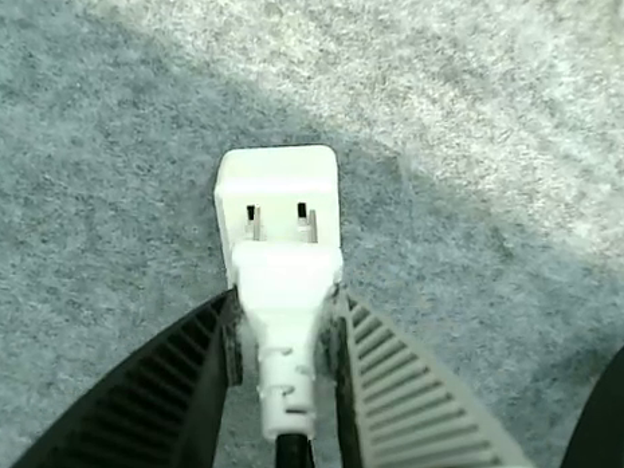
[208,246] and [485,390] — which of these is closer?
[208,246]

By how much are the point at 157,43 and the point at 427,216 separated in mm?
82

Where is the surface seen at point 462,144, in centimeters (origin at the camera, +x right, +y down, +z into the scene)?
(3.8, -2.3, 15.4)

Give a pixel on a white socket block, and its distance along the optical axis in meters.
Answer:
[275, 179], 0.136 meters

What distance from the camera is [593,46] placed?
0.142 metres

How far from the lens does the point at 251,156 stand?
0.145m

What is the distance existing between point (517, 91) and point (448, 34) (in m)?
0.022

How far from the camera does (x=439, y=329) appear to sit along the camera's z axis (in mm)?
182

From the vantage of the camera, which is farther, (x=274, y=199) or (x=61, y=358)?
(x=61, y=358)

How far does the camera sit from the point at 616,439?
0.438 feet

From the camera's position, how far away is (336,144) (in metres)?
0.155

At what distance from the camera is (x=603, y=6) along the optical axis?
0.138 m

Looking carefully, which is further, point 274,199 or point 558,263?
point 558,263

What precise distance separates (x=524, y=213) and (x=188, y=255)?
0.304ft

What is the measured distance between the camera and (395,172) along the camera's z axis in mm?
158

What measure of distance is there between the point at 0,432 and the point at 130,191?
4.43 inches

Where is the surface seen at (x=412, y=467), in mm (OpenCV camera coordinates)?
(14, 31, 83)

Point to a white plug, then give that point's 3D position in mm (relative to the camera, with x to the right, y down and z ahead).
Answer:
(286, 286), at (-5, 11, 130)

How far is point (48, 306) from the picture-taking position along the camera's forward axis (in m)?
0.184

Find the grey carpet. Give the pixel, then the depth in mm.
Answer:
(19, 105), 153 mm
